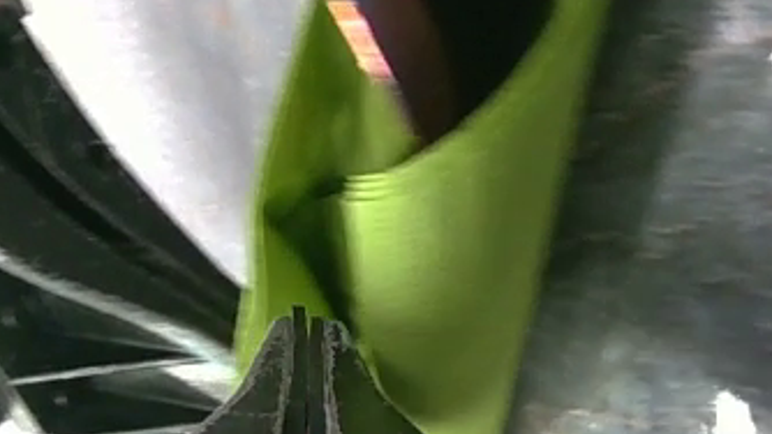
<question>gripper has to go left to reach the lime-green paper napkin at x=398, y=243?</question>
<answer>No</answer>
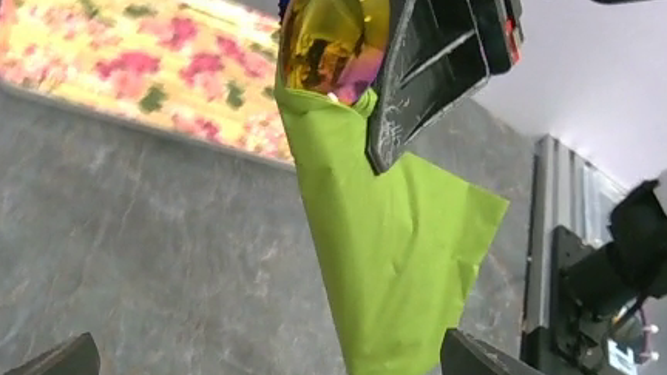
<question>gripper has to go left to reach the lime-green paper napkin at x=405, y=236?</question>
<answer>No</answer>
